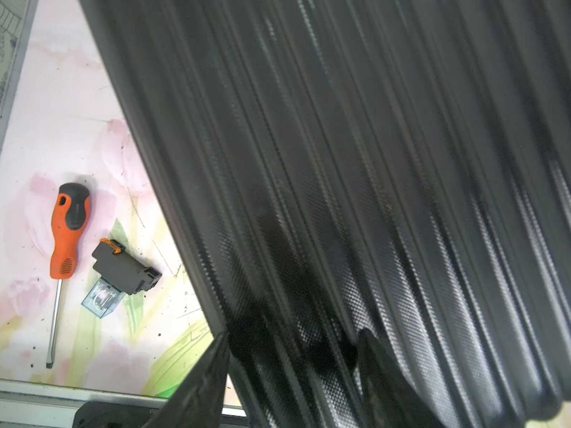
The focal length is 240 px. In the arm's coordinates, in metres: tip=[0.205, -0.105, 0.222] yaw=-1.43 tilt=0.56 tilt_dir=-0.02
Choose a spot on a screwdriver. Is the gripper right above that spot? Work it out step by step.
Screwdriver: at (72, 204)
Going straight down, the gripper lands at: (277, 265)
Error right in the image ≈ -0.225 m
Error up in the image ≈ 0.068 m
Image right, in the arm's axes = (cos(yaw), sin(yaw)) = (cos(-1.43), sin(-1.43)) = (0.140, -0.990)
Image up, in the arm's axes = (-sin(yaw), cos(yaw)) = (0.990, 0.140)
Move = error right · image right + error up · image up = -0.225 · (0.140, -0.990) + 0.068 · (0.990, 0.140) = (0.036, 0.232) m
New position = tip + move = (0.205, -0.105) + (0.036, 0.232) = (0.241, 0.127) m
Length of the move = √(0.036² + 0.232²) = 0.235 m
Lined up (within 0.02 m)? 0.235 ≥ 0.02, so no
